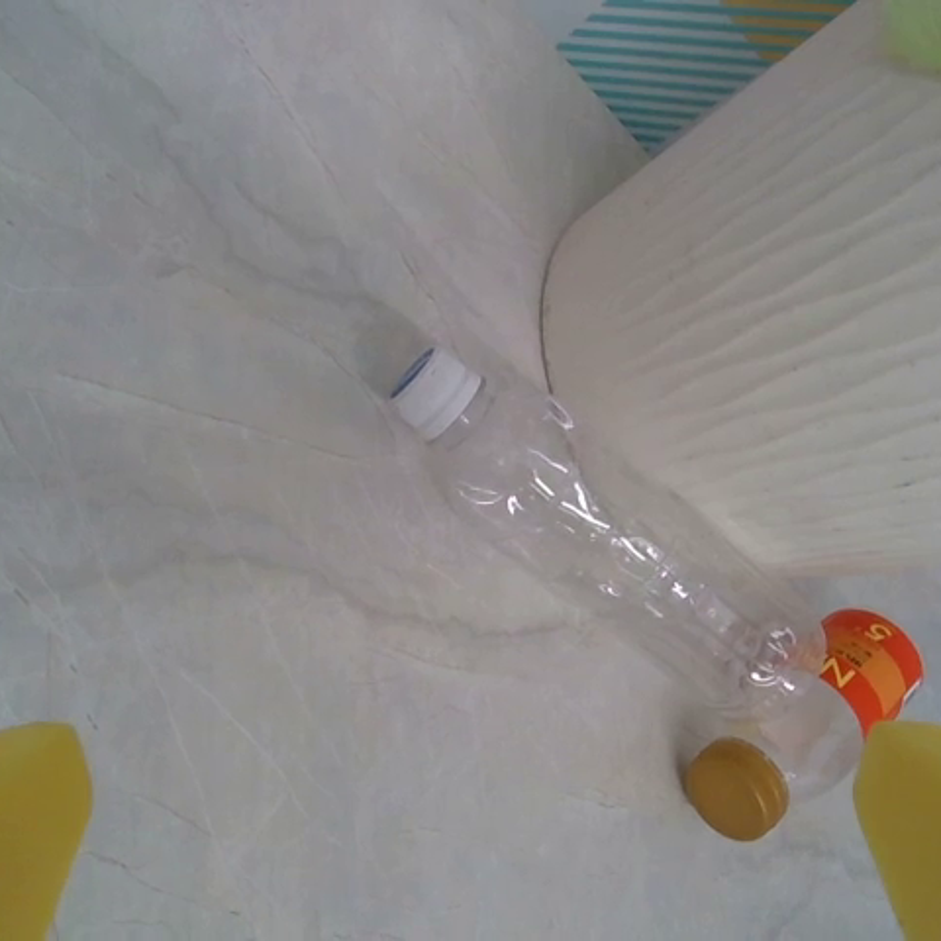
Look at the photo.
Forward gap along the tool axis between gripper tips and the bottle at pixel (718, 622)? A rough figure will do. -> 8 in
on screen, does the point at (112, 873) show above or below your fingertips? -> below
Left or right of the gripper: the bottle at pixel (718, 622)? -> right
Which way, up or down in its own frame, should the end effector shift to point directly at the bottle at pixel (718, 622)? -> down
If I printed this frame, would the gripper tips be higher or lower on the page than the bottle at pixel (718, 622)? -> lower
